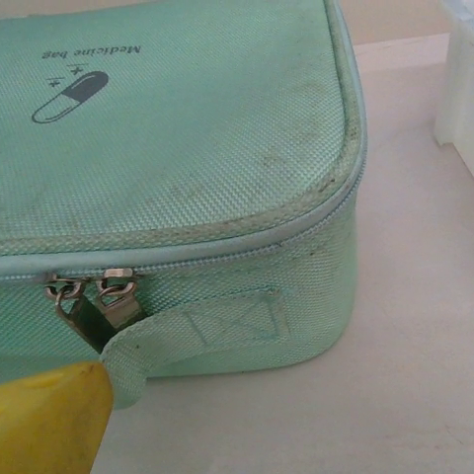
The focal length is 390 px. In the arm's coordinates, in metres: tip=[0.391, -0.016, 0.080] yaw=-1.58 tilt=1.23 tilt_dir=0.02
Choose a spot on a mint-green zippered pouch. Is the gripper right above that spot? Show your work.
Mint-green zippered pouch: at (178, 148)
Where the gripper would land: (319, 459)
Gap right in the picture ≈ -0.039 m
Gap up in the picture ≈ 0.070 m
Picture right, in the arm's axes = (cos(yaw), sin(yaw)) = (cos(-1.58), sin(-1.58)) = (-0.009, -1.000)
Picture up, in the arm's axes = (-sin(yaw), cos(yaw)) = (1.000, -0.009)
Move = gap right × picture right + gap up × picture up = -0.039 × (-0.009, -1.000) + 0.070 × (1.000, -0.009) = (0.070, 0.038) m
Goal = tip + move = (0.391, -0.016) + (0.070, 0.038) = (0.461, 0.022) m
Length of the move = √(0.070² + 0.038²) = 0.080 m
Lined up (within 0.02 m)? 0.080 ≥ 0.02, so no
